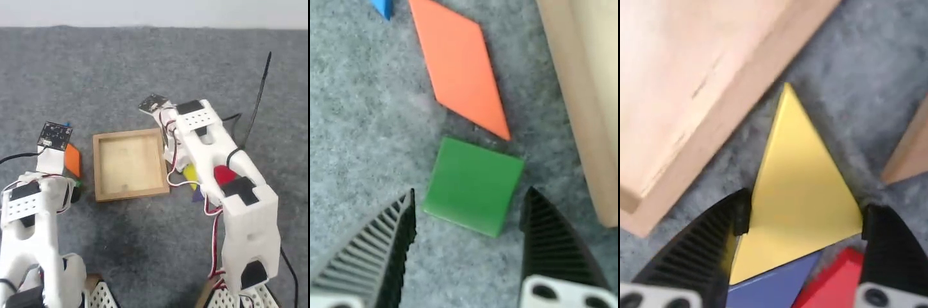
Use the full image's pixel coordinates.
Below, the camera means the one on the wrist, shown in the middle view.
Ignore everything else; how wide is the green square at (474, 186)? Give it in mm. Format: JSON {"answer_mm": 35}
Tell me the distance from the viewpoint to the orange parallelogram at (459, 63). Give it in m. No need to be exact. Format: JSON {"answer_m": 0.12}
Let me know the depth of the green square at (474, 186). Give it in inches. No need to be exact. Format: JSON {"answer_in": 5}
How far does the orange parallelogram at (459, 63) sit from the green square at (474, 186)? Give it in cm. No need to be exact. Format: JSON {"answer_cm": 5}
